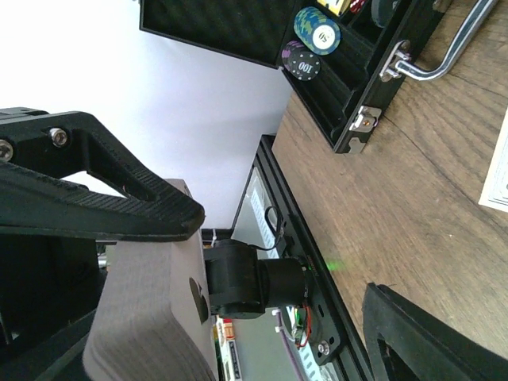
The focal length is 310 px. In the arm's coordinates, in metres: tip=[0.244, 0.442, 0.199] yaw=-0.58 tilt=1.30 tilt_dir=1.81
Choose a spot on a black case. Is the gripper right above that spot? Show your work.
Black case: pixel (251, 31)
Spot straight below the gripper: (257, 302)
Gap right in the image ≈ -0.245 m
Gap up in the image ≈ 0.349 m
Image right, in the arm's axes = (cos(yaw), sin(yaw)) = (cos(-0.58), sin(-0.58)) = (0.836, -0.548)
Image up, in the arm's axes = (-sin(yaw), cos(yaw)) = (0.548, 0.836)
Move = gap right · image right + gap up · image up = -0.245 · (0.836, -0.548) + 0.349 · (0.548, 0.836) = (-0.014, 0.426) m
New position = tip + move = (0.244, 0.442) + (-0.014, 0.426) = (0.230, 0.868) m
Length of the move = √((-0.014)² + 0.426²) = 0.426 m
Lined up (within 0.02 m)? 0.426 ≥ 0.02, so no
